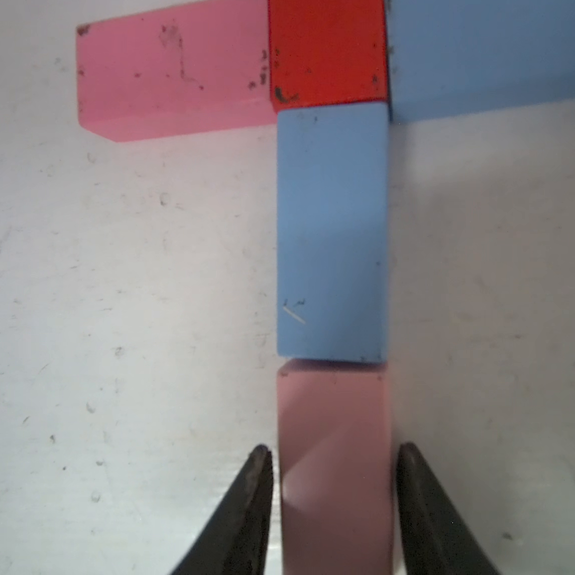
how far forward must the claw go to be level with the red block at (328, 23)
[mm]
39 mm

TCP to the light blue block at (331, 140), side/vertical/depth components? [mm]
left by 1 mm, up by 77 mm, forward by 27 mm

Robot: what's my move to the pink block at (170, 67) in my own frame, on all axes? [mm]
left by 46 mm, up by 93 mm, forward by 44 mm

To center the red block at (328, 23) on the gripper's axis, what sideways and vertical motion is required? [mm]
left by 2 mm, up by 101 mm

